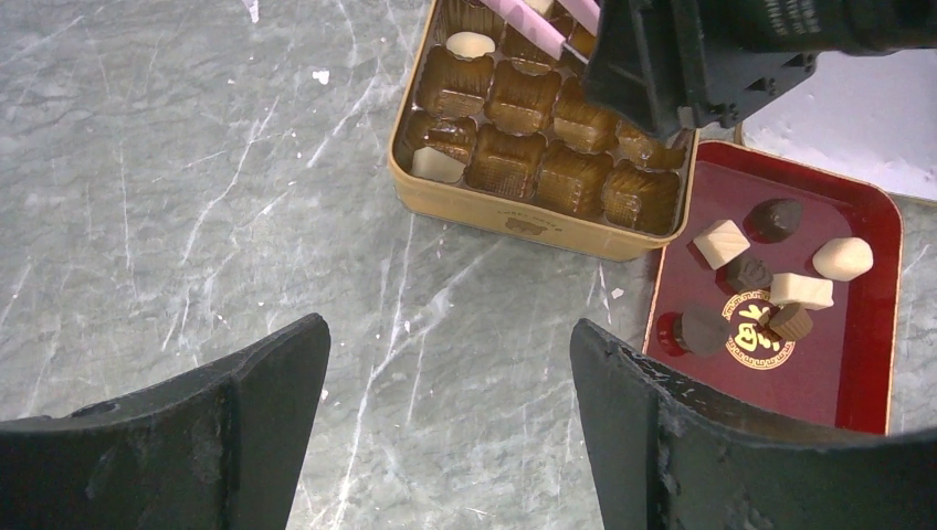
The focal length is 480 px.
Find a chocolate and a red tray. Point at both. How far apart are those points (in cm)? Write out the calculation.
Chocolate: pixel (720, 241), depth ≈ 32.3 cm
Red tray: pixel (873, 364), depth ≈ 32.0 cm
Gap in the image plane ≈ 13.3 cm
Depth gap = 32.3 - 32.0 = 0.3 cm
Total distance = √(gap in the image plane² + depth gap²) = √(13.3² + 0.3²) = 13.3 cm
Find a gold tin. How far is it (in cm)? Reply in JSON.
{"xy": [520, 228], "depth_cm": 30.6}
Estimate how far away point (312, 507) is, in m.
0.29
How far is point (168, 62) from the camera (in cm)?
33.5
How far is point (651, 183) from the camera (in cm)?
30.7
